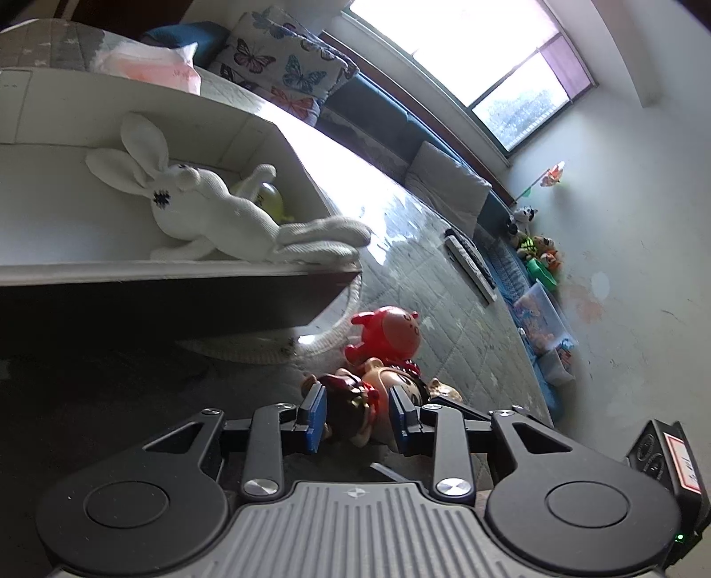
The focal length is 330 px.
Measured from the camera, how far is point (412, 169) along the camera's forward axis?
75.00 inches

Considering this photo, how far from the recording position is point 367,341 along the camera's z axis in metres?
0.263

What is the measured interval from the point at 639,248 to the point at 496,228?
3.632ft

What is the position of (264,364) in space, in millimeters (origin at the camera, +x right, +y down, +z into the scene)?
(-62, 35, 212)

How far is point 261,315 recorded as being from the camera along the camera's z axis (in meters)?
0.194

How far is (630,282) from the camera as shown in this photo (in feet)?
5.135

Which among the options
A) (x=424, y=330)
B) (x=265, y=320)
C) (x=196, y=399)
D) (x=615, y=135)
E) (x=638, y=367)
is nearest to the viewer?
(x=196, y=399)

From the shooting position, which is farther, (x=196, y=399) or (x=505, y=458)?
(x=196, y=399)

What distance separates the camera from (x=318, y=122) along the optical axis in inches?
61.87

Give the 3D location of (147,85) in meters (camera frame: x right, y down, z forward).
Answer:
(-0.164, -0.176, 0.172)

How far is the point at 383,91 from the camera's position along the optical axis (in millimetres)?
1709

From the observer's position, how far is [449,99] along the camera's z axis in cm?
224.4

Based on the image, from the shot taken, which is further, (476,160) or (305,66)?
(476,160)

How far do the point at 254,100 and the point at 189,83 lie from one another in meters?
0.231

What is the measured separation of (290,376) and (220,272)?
0.105 metres

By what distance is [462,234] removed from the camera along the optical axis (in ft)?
2.600

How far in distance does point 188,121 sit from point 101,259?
0.147 meters

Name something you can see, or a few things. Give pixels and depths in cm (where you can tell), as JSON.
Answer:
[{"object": "doll", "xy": [373, 391]}, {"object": "yellow-green ball", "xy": [271, 200], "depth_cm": 22.6}, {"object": "white plush rabbit", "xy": [209, 209], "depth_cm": 18.5}, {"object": "open white box", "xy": [133, 267], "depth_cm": 10.6}, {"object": "remote", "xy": [471, 267], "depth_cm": 63.6}, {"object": "red toy", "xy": [387, 334], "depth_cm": 25.6}]
